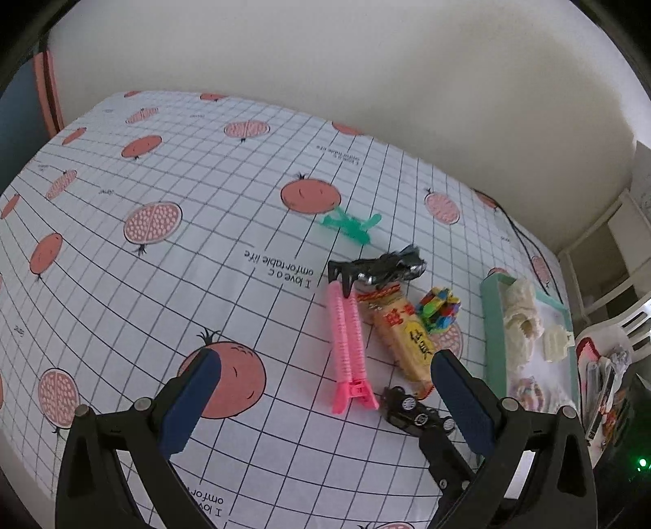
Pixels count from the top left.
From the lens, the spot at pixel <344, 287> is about 19.7 cm away.
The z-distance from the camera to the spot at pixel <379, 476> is 15.4 cm.
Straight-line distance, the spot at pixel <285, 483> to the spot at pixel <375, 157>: 41.5 cm.
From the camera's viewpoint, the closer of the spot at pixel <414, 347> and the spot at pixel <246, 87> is the spot at pixel <414, 347>.
